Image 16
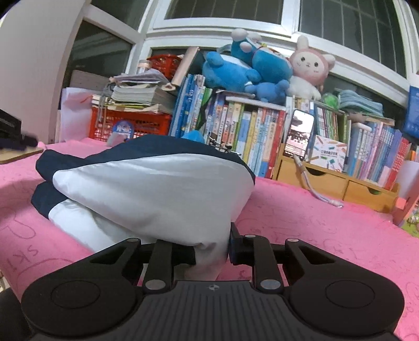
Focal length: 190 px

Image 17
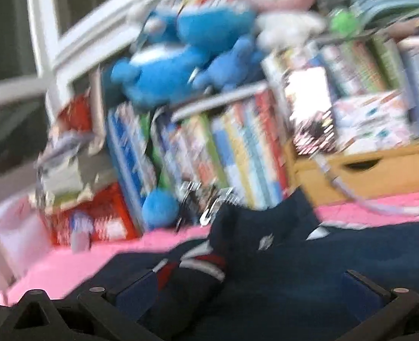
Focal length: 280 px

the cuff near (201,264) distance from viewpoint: 0.32 metres
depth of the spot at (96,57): 0.78 metres
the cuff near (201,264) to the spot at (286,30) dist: 0.44 metres
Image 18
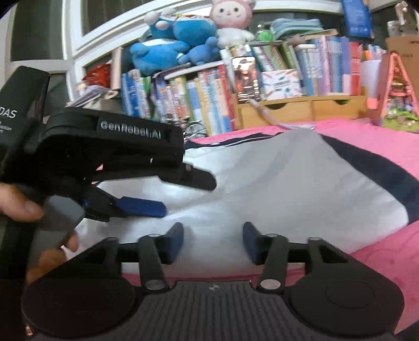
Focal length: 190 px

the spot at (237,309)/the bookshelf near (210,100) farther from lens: the bookshelf near (210,100)
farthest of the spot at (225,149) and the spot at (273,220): the spot at (225,149)
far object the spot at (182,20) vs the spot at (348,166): the spot at (182,20)
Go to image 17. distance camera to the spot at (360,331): 0.06 metres
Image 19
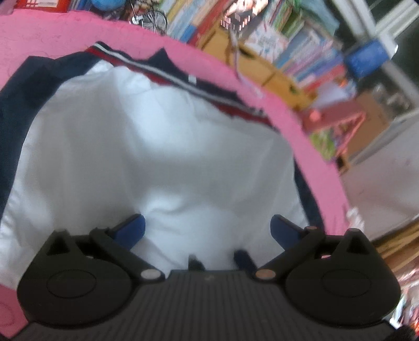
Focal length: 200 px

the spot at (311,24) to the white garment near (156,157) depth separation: 0.26 metres
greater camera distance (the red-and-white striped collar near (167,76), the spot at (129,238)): the red-and-white striped collar near (167,76)
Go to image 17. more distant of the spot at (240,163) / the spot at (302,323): the spot at (240,163)
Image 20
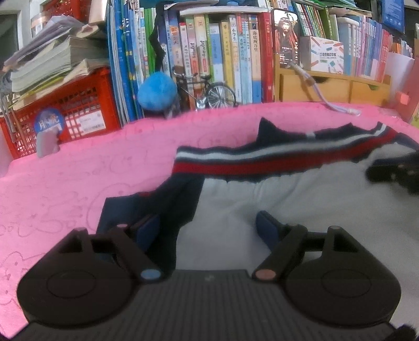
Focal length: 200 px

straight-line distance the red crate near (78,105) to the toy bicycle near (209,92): 0.28 metres
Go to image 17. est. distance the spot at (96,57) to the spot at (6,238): 0.57 metres
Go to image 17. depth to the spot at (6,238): 0.63 metres
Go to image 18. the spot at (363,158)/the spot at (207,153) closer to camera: the spot at (363,158)
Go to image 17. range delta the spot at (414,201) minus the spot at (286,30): -0.13 metres
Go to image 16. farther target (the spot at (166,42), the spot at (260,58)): the spot at (166,42)
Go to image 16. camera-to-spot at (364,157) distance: 0.51 metres
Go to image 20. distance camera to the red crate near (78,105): 0.32 metres
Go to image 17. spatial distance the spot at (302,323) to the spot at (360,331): 0.20 metres
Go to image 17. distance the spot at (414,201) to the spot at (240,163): 0.33 metres
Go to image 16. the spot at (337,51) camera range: 0.57 metres
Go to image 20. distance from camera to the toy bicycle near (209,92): 0.40 metres
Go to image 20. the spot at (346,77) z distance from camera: 0.39 metres
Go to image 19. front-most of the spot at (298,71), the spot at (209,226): the spot at (209,226)
